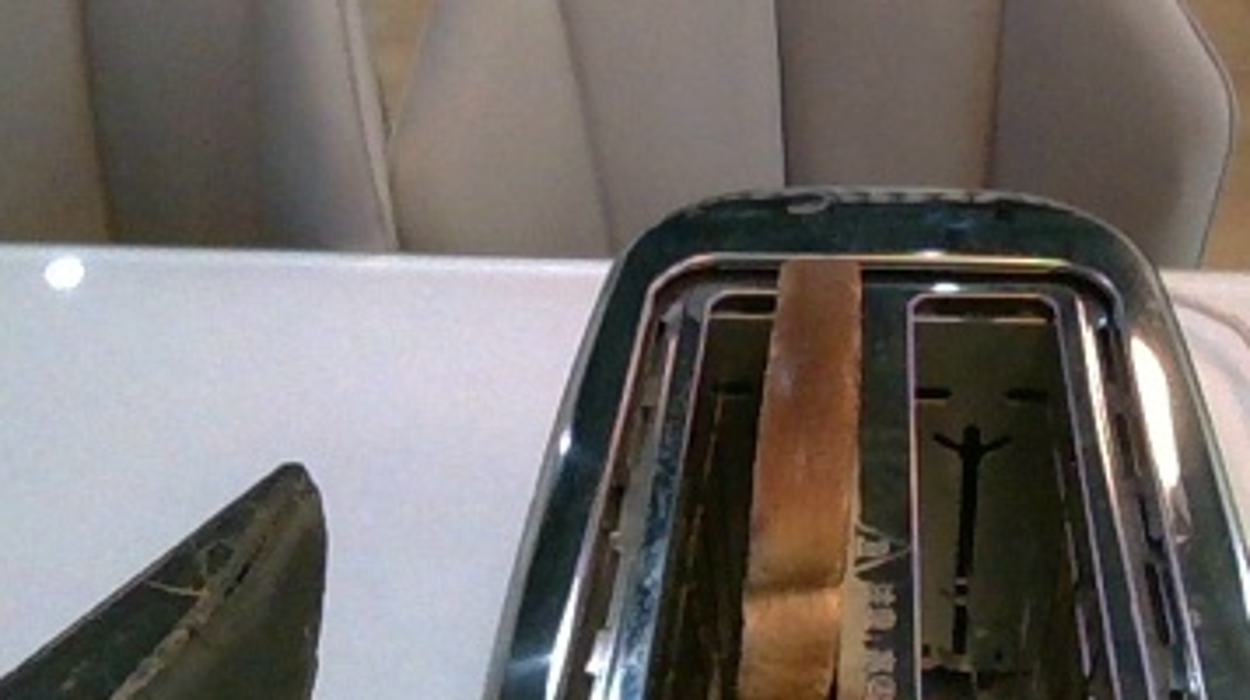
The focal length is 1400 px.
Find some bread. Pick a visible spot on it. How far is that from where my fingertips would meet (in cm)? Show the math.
Where the fingertips would meet: at (890, 525), depth ≈ 10.0 cm
Bread: at (807, 421), depth ≈ 27.6 cm
Forward = object depth − fingertip depth = 27.6 − 10.0 = 17.6 cm
Right of the fingertips ≈ -0.3 cm
Down from the fingertips ≈ 1.9 cm
Total distance = √(forward² + right² + down²) = √(17.6² + (-0.3)² + 1.9²) = 17.7 cm
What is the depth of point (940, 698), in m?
0.456
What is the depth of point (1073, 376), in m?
0.344
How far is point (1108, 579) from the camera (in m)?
0.293
